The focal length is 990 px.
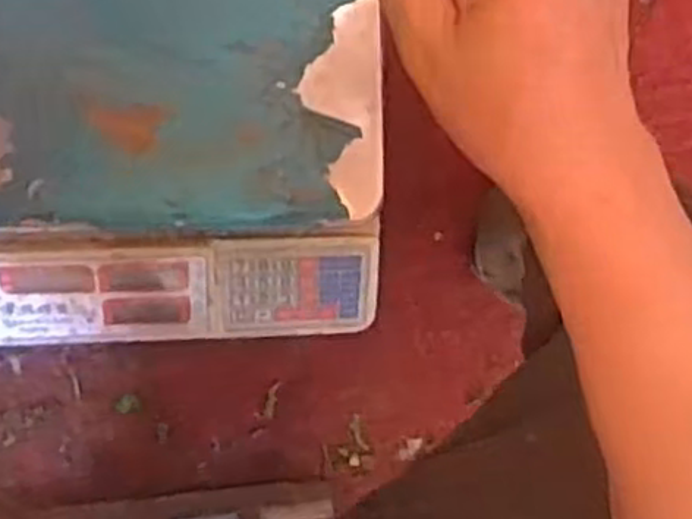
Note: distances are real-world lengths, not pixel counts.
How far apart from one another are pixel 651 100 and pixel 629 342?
0.605 meters

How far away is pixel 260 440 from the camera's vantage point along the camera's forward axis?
819 millimetres

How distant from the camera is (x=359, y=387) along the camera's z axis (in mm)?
838

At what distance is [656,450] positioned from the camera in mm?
340

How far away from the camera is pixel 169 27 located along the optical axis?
0.725 m

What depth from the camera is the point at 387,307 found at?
842mm

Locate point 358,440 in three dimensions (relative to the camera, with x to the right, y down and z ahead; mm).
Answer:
(11, 153, 828)

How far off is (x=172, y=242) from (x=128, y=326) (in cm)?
8.9

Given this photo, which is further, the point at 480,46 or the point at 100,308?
the point at 100,308

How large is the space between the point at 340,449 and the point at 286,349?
9.5 cm

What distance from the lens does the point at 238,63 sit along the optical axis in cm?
73.6

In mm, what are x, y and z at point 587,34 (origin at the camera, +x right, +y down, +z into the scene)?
(73, -68, 297)

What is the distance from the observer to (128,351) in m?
0.813

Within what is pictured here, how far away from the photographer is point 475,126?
31.0 centimetres

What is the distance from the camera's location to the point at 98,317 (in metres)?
0.773

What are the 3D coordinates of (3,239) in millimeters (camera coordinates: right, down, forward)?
(-249, -14, 721)

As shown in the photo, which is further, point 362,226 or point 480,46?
point 362,226

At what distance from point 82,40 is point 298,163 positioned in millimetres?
176

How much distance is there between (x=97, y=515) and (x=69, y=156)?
295 millimetres

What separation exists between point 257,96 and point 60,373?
0.914ft
